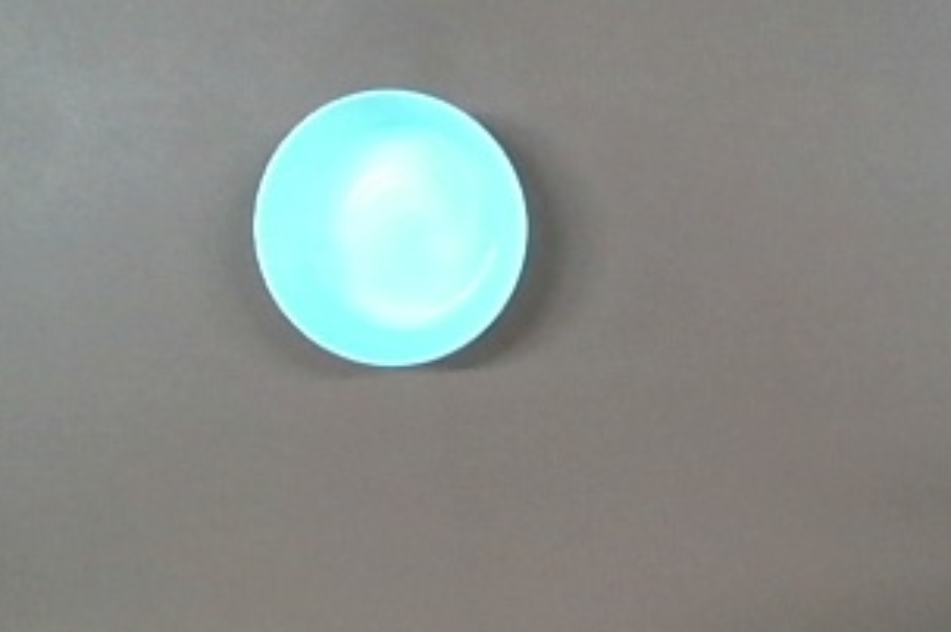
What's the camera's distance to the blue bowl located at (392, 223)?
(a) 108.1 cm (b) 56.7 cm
b
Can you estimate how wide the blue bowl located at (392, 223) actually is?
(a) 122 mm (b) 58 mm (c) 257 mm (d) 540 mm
a
